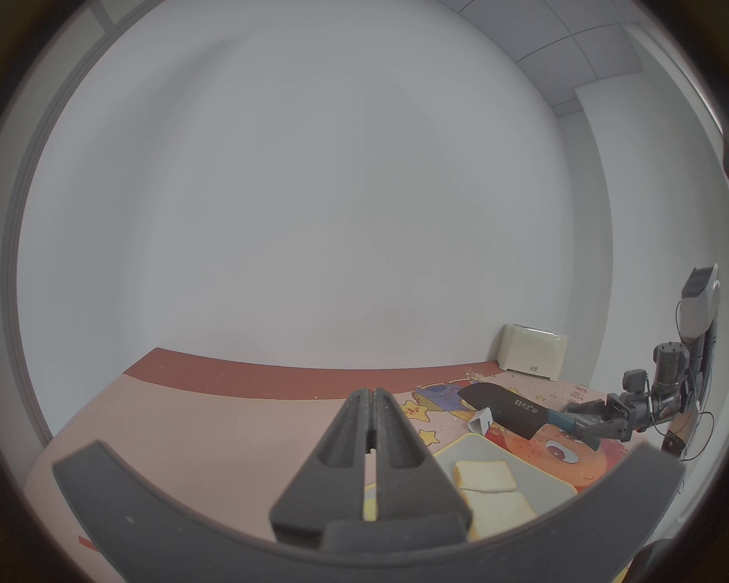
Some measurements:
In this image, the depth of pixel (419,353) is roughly 52 cm.
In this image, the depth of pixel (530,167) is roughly 71 cm.
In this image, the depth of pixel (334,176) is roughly 38 cm.
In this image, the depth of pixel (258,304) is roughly 35 cm.
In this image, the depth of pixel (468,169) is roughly 53 cm.
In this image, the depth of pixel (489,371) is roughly 55 cm.
